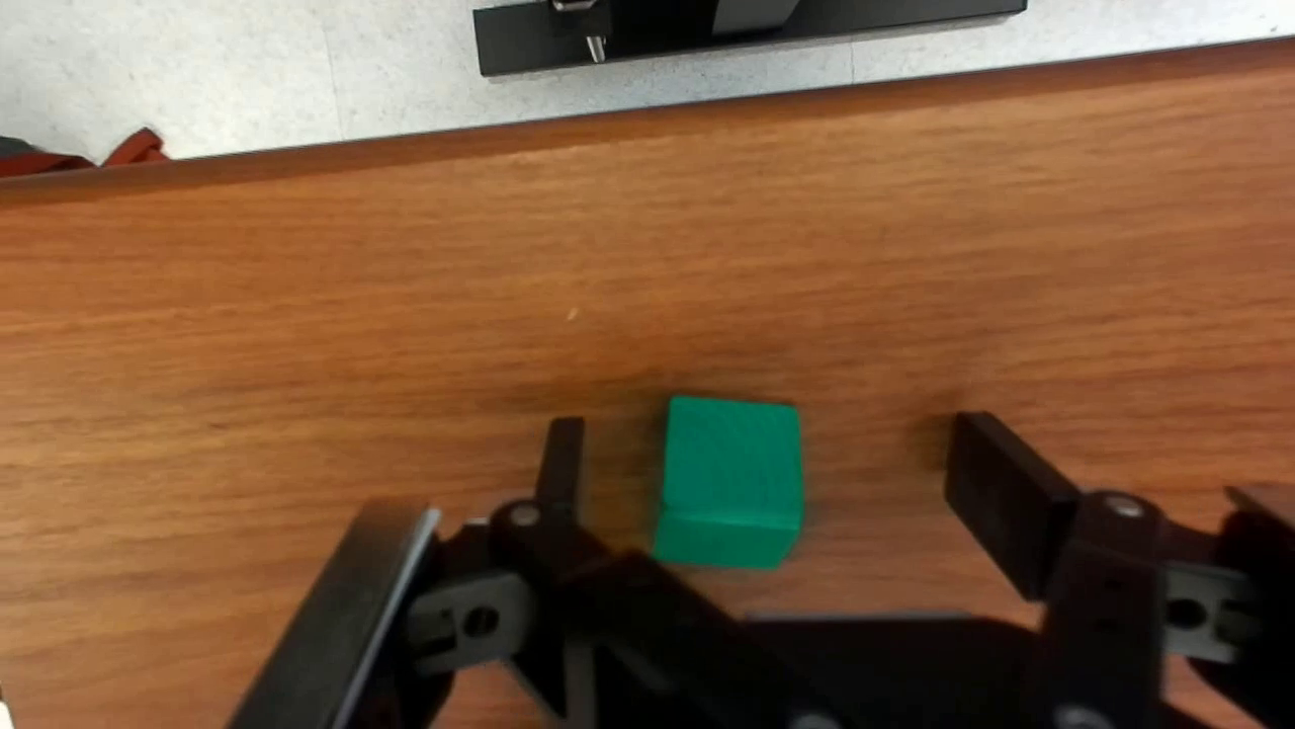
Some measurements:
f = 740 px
> How wide does the hand have to open to take the green triangular prism? Give it in cm.
approx. 3 centimetres
> Depth to the green triangular prism, please. Give it in cm.
approx. 15 centimetres
